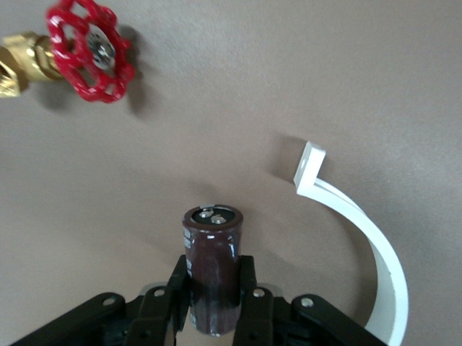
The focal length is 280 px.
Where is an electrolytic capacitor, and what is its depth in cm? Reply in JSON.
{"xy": [212, 244], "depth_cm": 13.0}
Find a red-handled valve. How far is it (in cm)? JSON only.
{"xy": [86, 47], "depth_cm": 12.7}
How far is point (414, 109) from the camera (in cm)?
15.5
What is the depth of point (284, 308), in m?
0.12
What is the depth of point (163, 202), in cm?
18.4
